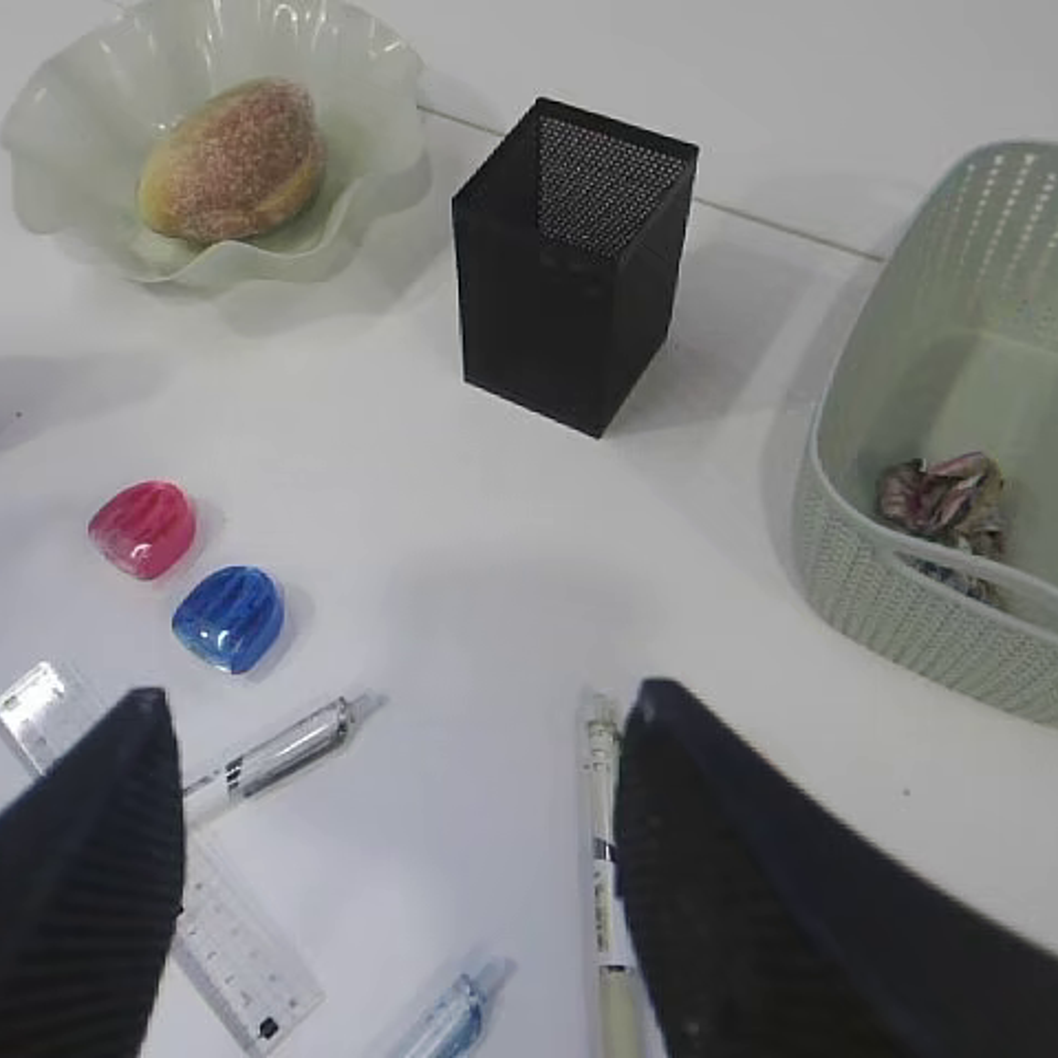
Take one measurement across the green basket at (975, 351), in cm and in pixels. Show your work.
Real size ≈ 19.6 cm
Edge pixels: (948, 175), (948, 684)
Size in the image = 684 - 175 = 509 px
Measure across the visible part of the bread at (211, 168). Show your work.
Real size ≈ 9.8 cm
Edge pixels: (140, 186), (322, 141)
Size in the image = sqrt((322 - 140)^2 + (186 - 141)^2) = 187 px
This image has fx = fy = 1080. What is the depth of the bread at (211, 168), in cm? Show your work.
Distance = focal length * real size / size in the image = 1080 * 9.8 / 187 = 56.6 cm
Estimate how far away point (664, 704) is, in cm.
11.1
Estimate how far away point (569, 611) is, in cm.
43.4
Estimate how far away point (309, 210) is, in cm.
57.8
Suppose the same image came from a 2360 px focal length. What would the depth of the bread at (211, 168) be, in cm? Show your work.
Distance = focal length * real size / size in the image = 2360 * 9.8 / 187 = 123.7 cm
